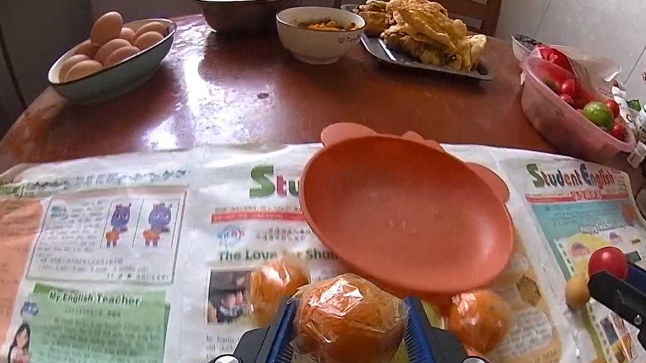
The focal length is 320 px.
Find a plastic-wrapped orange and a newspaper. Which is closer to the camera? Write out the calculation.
Plastic-wrapped orange: pixel (348, 326), depth ≈ 9.4 cm
Newspaper: pixel (90, 313), depth ≈ 15.2 cm
Compare the depths: 9.4 < 15.2
Answer: plastic-wrapped orange
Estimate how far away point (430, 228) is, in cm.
23.4
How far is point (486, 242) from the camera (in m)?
0.23
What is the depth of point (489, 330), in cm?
16.0
